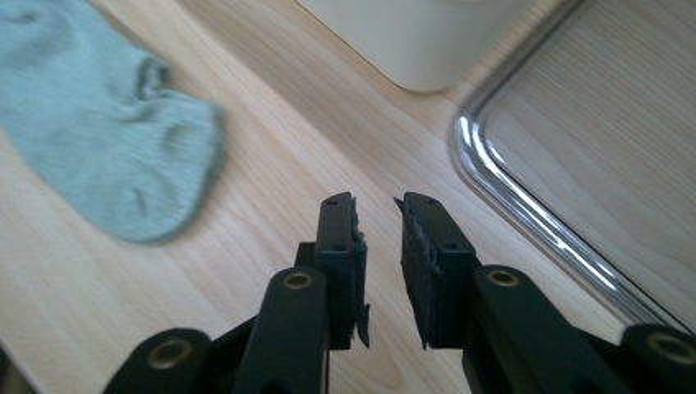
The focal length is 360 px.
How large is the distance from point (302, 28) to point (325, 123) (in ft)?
0.181

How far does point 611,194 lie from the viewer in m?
0.165

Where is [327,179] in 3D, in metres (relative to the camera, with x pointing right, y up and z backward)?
(-0.010, 0.008, -0.173)

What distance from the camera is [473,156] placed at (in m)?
0.171

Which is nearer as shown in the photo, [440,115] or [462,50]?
[462,50]

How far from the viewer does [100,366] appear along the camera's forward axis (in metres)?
0.162

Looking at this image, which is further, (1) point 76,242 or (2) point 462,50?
(1) point 76,242

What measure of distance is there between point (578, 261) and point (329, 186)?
11.9 cm

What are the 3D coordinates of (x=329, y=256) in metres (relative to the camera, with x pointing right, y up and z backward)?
(-0.004, -0.012, -0.073)

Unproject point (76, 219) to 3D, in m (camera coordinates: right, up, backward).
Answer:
(-0.134, -0.011, -0.176)

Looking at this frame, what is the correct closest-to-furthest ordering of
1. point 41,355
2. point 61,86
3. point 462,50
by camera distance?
point 462,50 < point 41,355 < point 61,86

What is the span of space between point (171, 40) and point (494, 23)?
162mm

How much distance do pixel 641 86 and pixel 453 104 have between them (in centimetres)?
9.1

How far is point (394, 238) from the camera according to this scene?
0.166 metres

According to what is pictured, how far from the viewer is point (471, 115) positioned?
0.573 feet

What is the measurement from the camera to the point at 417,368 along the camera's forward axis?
156 millimetres

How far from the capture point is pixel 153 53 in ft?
0.625

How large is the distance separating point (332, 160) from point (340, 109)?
0.027 m

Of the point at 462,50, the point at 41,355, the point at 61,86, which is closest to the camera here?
the point at 462,50

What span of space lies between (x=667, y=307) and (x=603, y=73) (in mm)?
113

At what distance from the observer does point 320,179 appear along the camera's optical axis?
173mm

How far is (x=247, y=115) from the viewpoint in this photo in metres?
0.181

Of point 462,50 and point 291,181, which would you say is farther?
point 291,181
